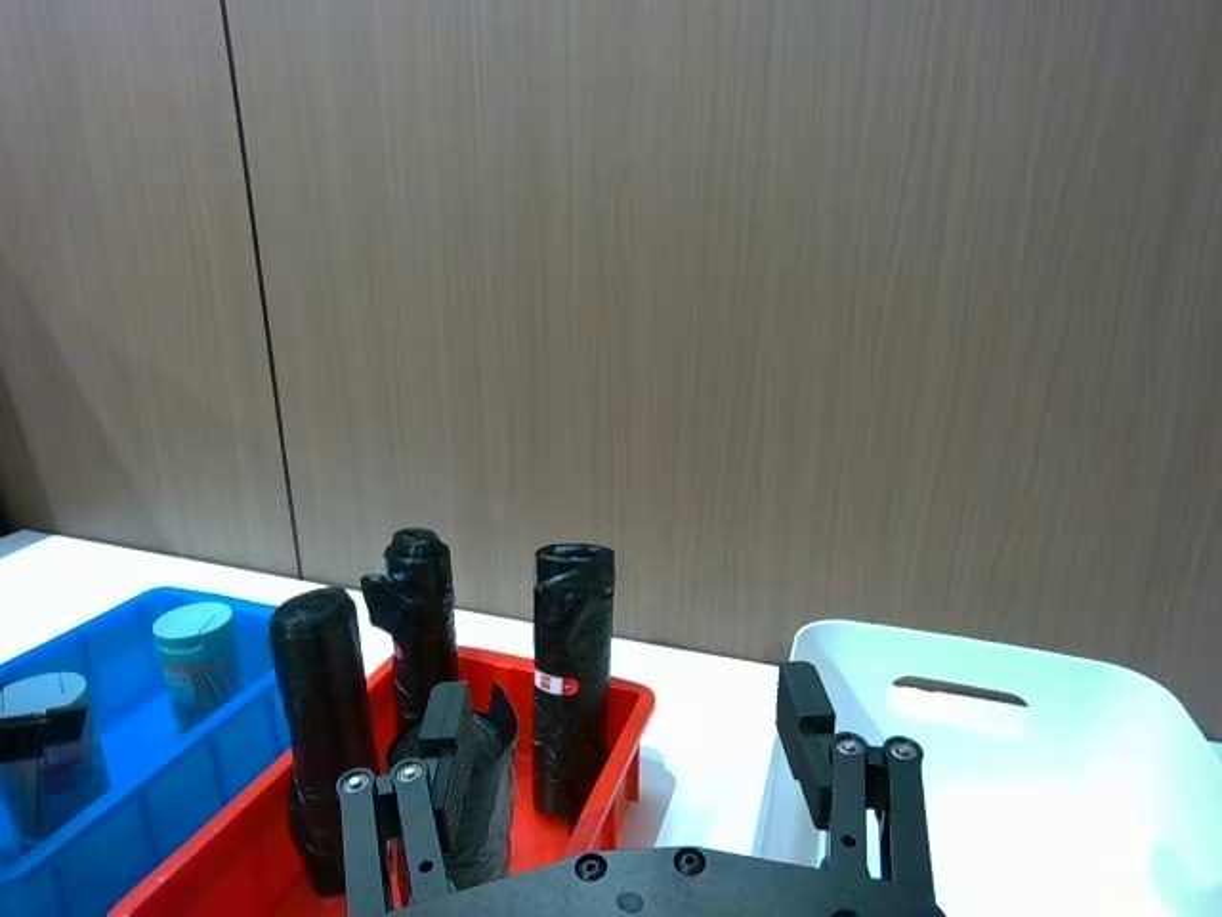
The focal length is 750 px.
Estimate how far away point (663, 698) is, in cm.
57.3
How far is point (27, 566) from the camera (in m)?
0.76
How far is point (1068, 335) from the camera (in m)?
0.48
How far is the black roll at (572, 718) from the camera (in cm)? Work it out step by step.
Physical span ~ 16.1 cm
Edge pixels: (571, 816), (575, 545)
Span in pixels = sqrt((575 - 571)**2 + (816 - 545)**2) = 271 px
Depth = focal length * physical span / span in pixels = 750 * 16.1 / 271 = 44.6 cm
